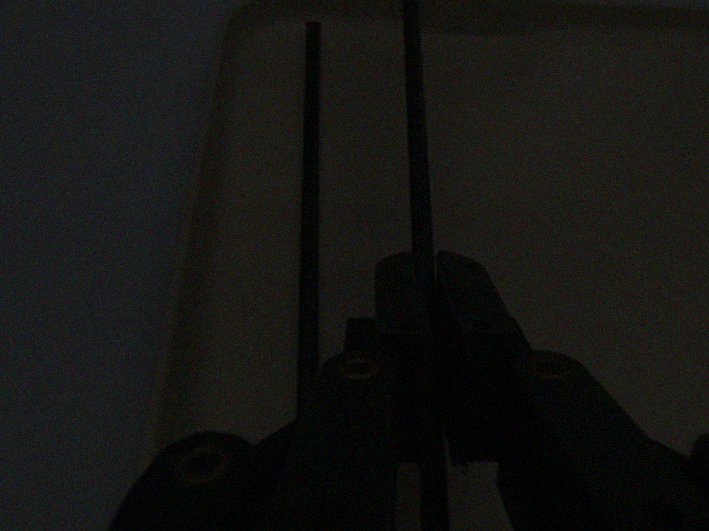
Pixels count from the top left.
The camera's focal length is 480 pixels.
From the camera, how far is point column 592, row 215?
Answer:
15.5 centimetres or so.
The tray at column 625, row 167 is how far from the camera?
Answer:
I'd estimate 17.1 centimetres.
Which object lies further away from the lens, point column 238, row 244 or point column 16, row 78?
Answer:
point column 16, row 78
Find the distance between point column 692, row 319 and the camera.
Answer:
13.2 centimetres from the camera.
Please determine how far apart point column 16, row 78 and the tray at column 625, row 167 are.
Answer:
Estimated: 23.0 centimetres.
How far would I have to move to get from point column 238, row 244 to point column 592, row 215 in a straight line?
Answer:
Roughly 11.4 centimetres in a straight line.
